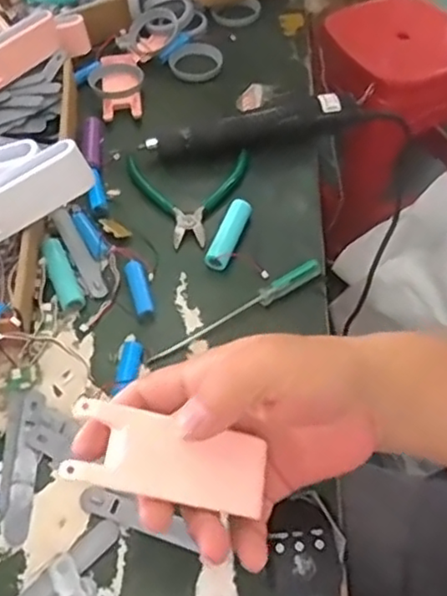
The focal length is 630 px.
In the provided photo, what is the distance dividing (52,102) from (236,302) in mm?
271

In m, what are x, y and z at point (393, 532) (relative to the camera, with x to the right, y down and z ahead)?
(0.141, 0.190, 0.571)

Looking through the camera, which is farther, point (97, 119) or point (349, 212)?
point (349, 212)

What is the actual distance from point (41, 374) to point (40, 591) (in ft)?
0.45

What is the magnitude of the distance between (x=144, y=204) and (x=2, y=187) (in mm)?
143

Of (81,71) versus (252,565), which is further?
(81,71)

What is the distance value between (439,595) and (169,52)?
567mm

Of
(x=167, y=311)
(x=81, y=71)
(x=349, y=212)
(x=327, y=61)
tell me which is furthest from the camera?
(x=349, y=212)

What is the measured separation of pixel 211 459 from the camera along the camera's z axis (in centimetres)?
34.2

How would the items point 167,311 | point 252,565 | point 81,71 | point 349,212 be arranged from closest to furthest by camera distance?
point 252,565
point 167,311
point 81,71
point 349,212

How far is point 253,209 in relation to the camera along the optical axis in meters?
0.55

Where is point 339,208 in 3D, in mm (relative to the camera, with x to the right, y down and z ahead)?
(261, -205, 1421)

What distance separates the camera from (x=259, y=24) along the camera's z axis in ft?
2.35

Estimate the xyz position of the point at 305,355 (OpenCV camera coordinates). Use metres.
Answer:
(0.043, 0.029, 0.343)

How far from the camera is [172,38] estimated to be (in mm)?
674

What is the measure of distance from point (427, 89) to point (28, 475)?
118.5 centimetres

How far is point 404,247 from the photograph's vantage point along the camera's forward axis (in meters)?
0.95

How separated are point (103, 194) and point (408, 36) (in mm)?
969

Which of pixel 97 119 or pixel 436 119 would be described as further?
pixel 436 119

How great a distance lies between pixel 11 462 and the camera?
16.87 inches

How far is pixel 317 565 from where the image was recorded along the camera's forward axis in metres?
0.40

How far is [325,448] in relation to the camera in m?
0.36

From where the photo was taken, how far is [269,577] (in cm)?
40.2
